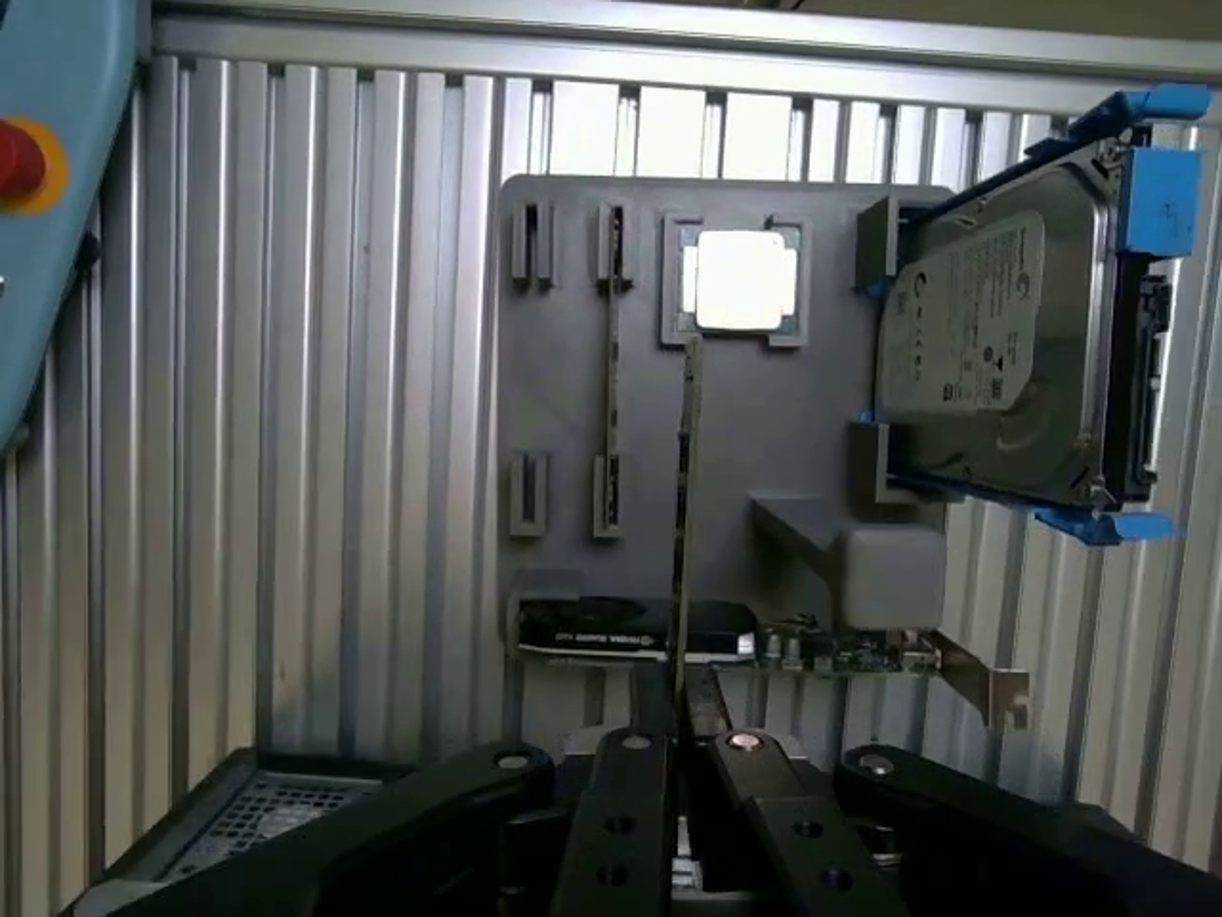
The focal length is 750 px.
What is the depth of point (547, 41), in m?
0.342
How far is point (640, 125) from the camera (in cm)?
34.1
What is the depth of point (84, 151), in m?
0.295
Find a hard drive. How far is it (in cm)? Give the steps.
Pixel: (1016, 386)
Edges: (1007, 495), (1039, 166)
Span in pixels = sqrt((1039 - 1007)^2 + (495 - 166)^2) = 331 px
Real span ≈ 10.1 cm
Depth = focal length * real span / span in pixels = 750 * 10.1 / 331 = 22.9 cm
